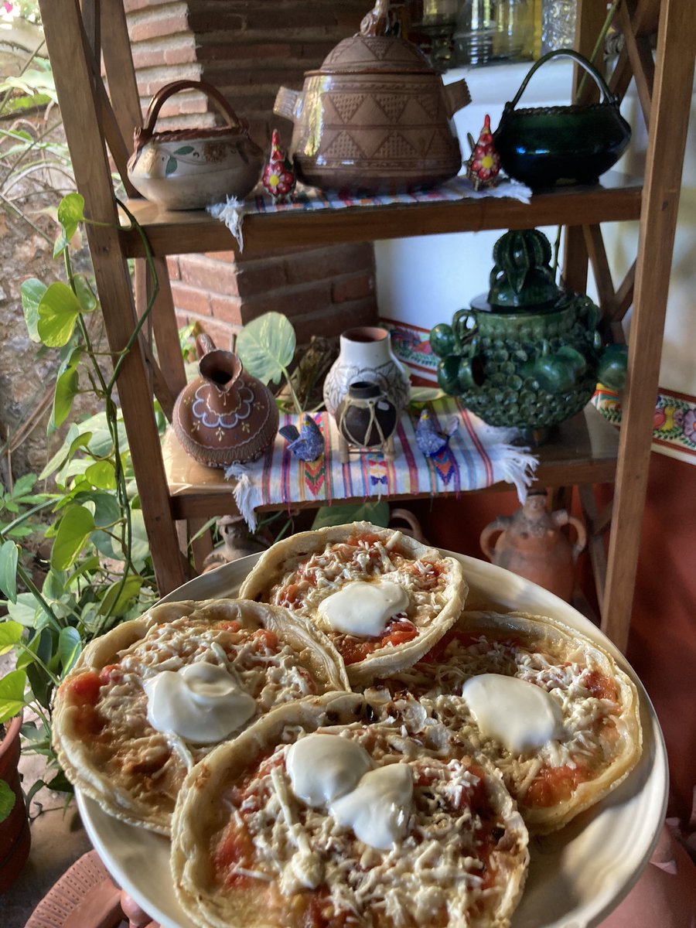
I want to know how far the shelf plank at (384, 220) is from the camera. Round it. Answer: 1.4 m.
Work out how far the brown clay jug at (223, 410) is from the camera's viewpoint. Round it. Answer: 1.6 m.
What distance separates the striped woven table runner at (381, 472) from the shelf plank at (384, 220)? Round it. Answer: 0.4 m.
